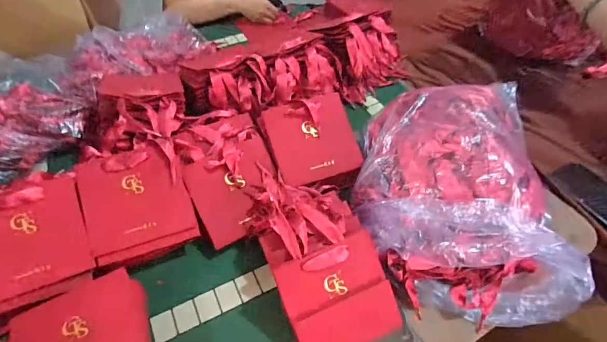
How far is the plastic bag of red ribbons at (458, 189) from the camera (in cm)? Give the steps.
Edges: (411, 91), (511, 327)
Physical span ≈ 40.2 cm
Apparent span = √((511 - 411)² + (327 - 91)²) = 256 px
Focal length ≈ 360 px
Depth = focal length · physical span / apparent span = 360 · 40.2 / 256 = 56.5 cm
